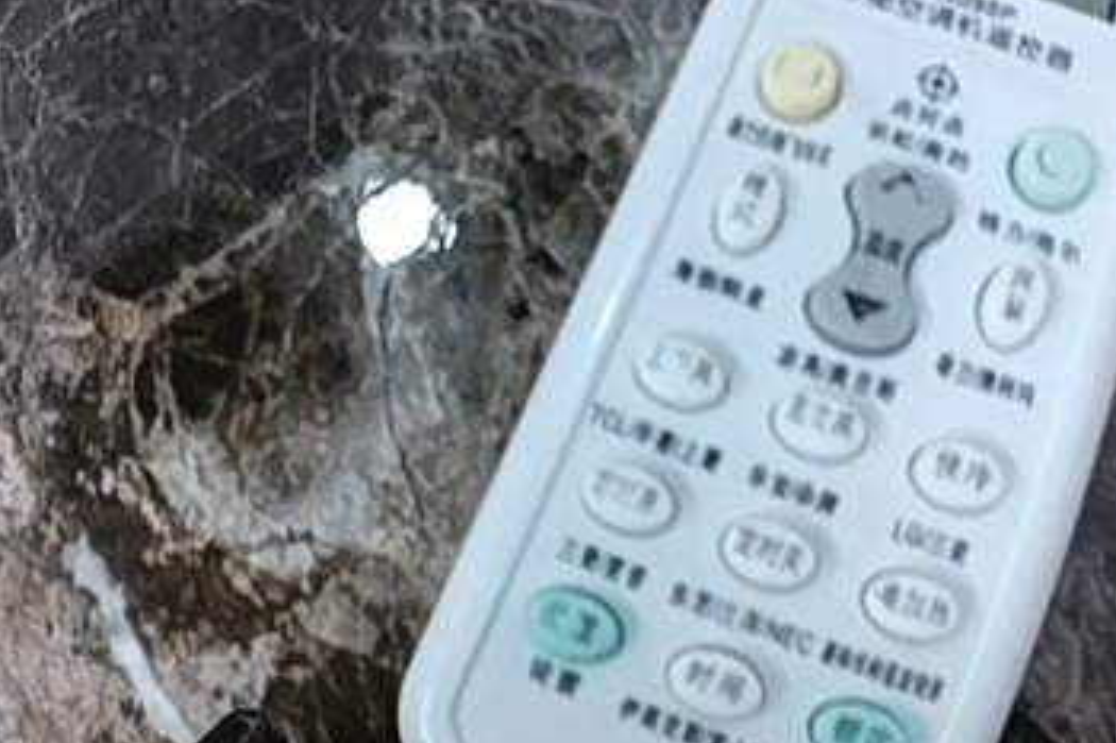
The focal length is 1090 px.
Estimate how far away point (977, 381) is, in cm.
9.1
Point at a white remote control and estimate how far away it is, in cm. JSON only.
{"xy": [715, 668], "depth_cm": 8.6}
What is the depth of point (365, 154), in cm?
12.8
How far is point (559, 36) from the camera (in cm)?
13.2
